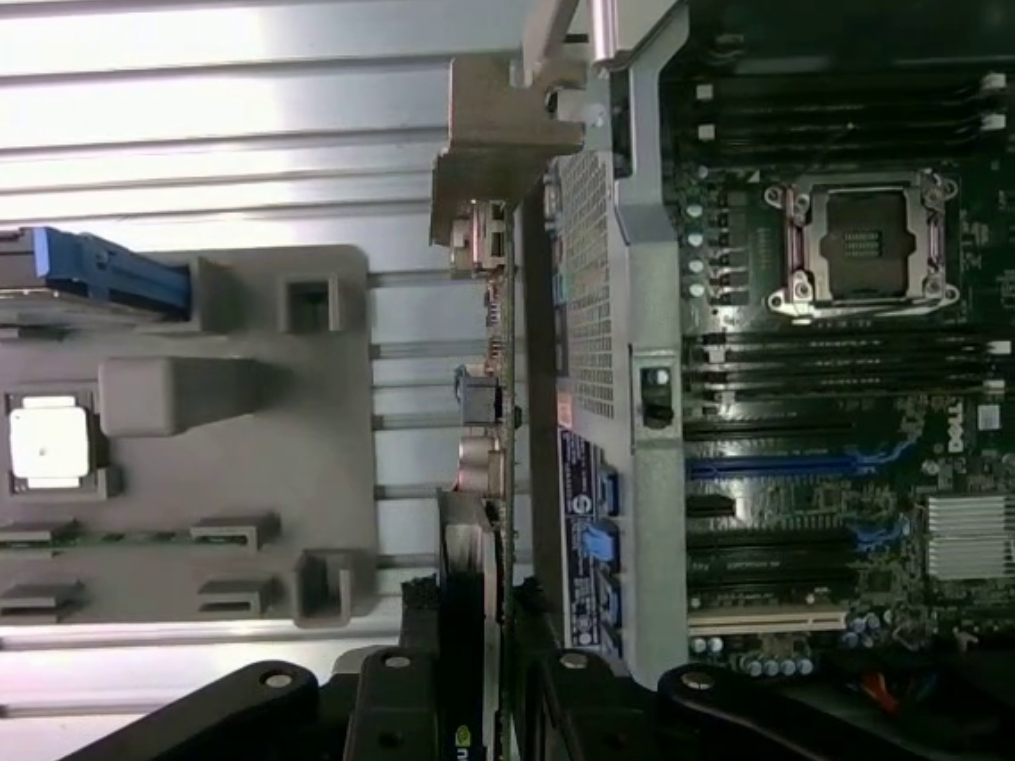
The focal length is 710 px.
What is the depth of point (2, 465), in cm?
38.8
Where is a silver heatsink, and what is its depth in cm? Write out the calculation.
Location: (969, 526)
Opposite edges: (971, 495), (971, 579)
Span in pixels = 579 - 495 = 84 px
True span: about 4.5 cm
Distance = focal length * true span / span in pixels = 710 * 4.5 / 84 = 38.0 cm
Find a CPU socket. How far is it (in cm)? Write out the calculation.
Location: (865, 233)
Opposite edges: (785, 249), (945, 244)
Span in pixels = sqrt((945 - 785)^2 + (249 - 244)^2) = 160 px
True span: about 8.6 cm
Distance = focal length * true span / span in pixels = 710 * 8.6 / 160 = 38.2 cm
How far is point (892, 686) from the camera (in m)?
0.348
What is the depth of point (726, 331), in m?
0.370
